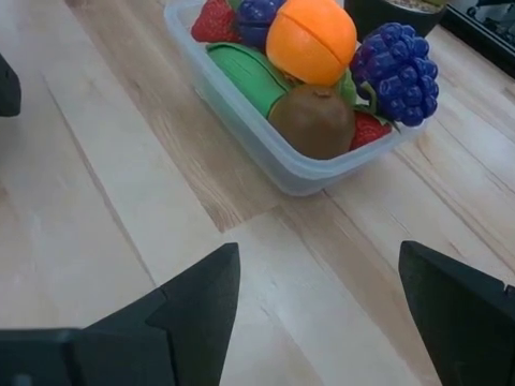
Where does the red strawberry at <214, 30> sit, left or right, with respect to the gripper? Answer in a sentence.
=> Horizontally, the red strawberry at <214, 30> is offset from the gripper to the left.
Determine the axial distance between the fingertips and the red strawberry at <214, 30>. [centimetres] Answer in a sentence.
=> The forward distance from the fingertips along the approach axis to the red strawberry at <214, 30> is 17 centimetres.
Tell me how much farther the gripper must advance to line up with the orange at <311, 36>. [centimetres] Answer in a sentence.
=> The approach depth from the fingertips to the orange at <311, 36> is about 11 centimetres.
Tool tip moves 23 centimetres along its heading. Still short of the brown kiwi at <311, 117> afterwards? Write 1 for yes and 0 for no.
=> 0
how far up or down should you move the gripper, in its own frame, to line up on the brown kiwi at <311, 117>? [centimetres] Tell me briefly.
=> Move 3 centimetres up.
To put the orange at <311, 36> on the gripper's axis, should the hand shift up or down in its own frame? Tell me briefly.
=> The gripper should go up.
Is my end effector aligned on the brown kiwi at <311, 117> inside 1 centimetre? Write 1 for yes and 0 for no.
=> 0
